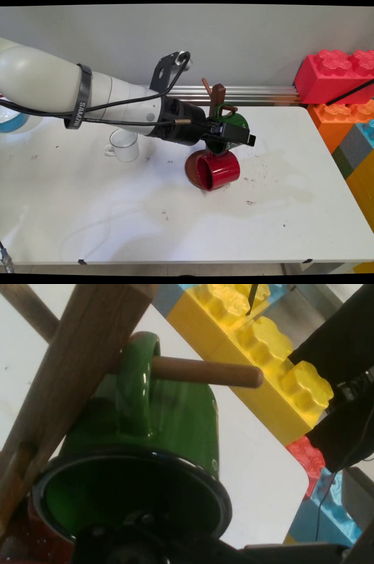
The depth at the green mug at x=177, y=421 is 17 centimeters.
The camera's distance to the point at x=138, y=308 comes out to 13 centimeters.
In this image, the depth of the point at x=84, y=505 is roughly 20 centimeters.
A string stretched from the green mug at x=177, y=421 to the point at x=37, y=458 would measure 7 centimeters.
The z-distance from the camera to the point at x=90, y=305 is 13 centimeters.
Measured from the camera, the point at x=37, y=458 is 19 centimeters away.
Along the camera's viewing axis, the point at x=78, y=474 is 20 centimeters out.
